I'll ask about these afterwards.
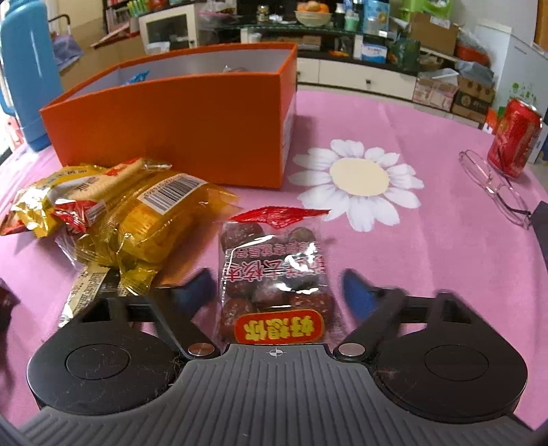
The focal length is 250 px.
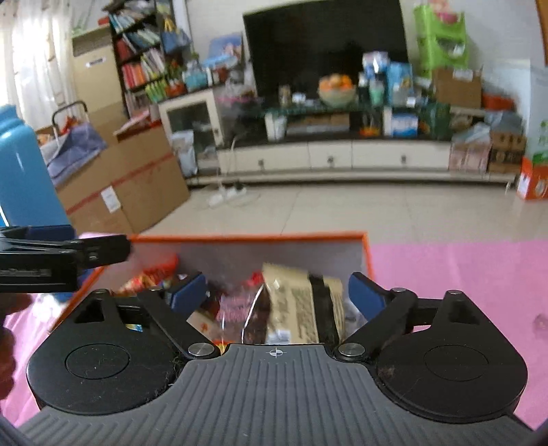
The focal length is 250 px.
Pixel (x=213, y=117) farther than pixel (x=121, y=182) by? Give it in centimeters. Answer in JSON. {"answer_cm": 29.6}
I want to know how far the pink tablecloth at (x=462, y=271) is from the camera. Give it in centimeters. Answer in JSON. {"answer_cm": 27.5}
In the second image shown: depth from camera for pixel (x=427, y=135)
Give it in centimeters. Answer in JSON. {"answer_cm": 115.3}
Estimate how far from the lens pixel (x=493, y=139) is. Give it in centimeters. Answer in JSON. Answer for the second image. {"answer_cm": 99.0}
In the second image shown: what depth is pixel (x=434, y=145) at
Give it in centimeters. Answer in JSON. {"answer_cm": 114.2}
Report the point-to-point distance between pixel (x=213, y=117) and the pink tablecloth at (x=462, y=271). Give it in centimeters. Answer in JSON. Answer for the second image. {"answer_cm": 158.8}
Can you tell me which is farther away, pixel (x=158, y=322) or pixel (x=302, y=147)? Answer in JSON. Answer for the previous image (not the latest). {"answer": "pixel (x=302, y=147)"}
